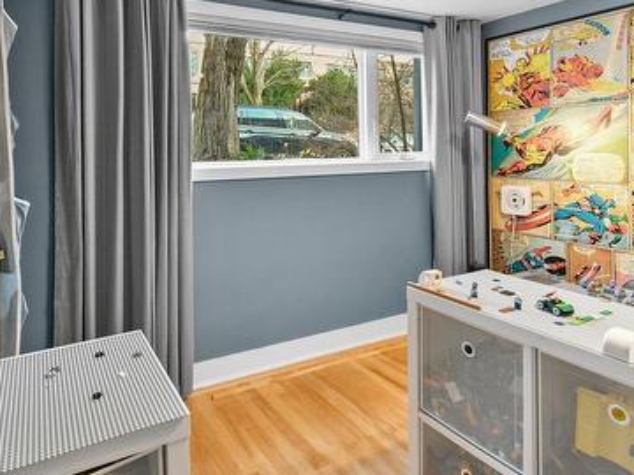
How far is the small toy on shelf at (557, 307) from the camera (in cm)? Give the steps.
Endpoints: (538, 298), (574, 312)
True span ~ 10.0 cm
Span in the image = sqrt((574 - 538)**2 + (312 - 298)**2) = 39 px
Focal length ~ 460 px
Depth = focal length * true span / span in the image = 460 * 10.0 / 39 = 117.9 cm
